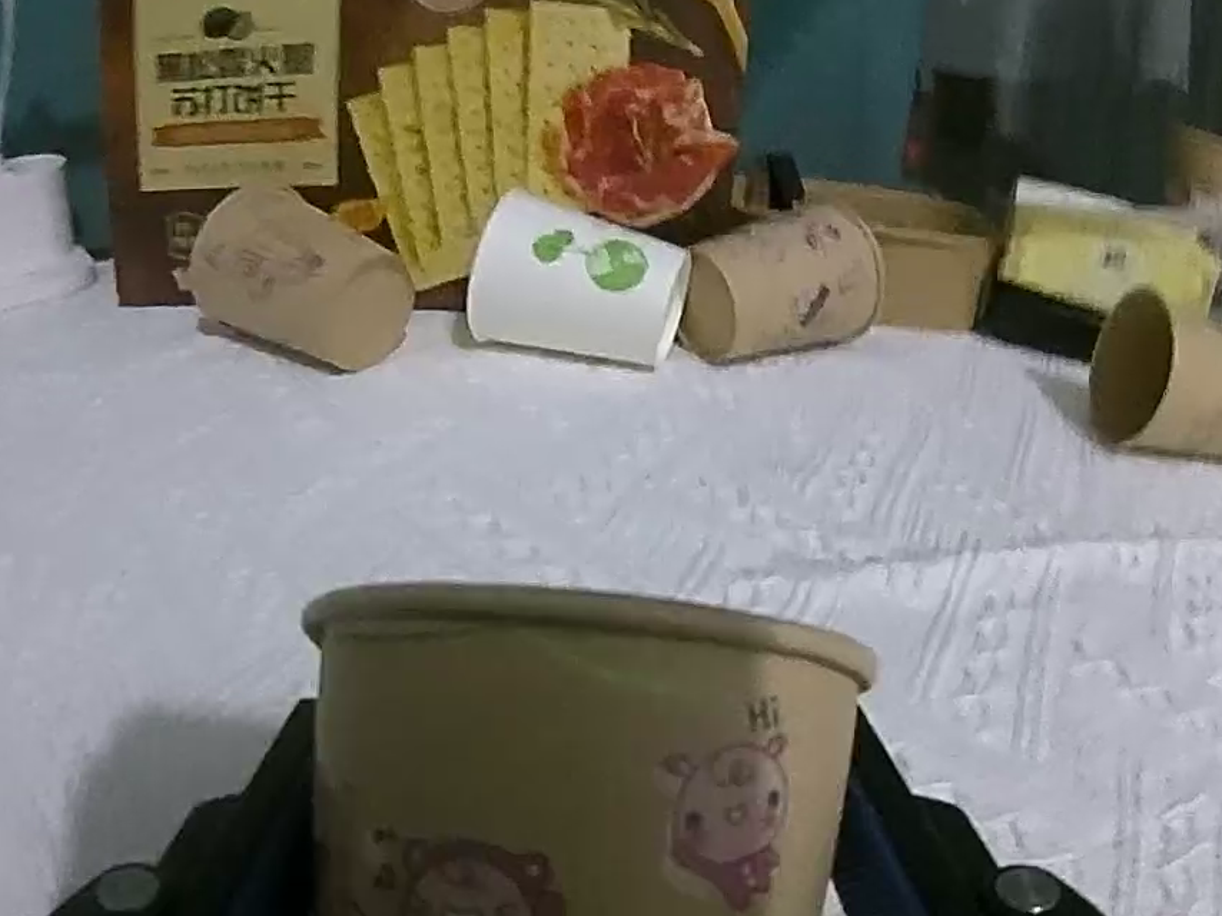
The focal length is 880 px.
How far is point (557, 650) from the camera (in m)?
0.077
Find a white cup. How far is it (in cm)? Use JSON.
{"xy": [558, 276], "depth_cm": 35.6}
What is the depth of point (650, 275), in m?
0.353
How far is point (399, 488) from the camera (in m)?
0.283
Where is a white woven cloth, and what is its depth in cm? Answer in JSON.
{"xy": [9, 567], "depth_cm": 22.7}
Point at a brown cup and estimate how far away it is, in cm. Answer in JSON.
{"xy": [279, 271], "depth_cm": 34.2}
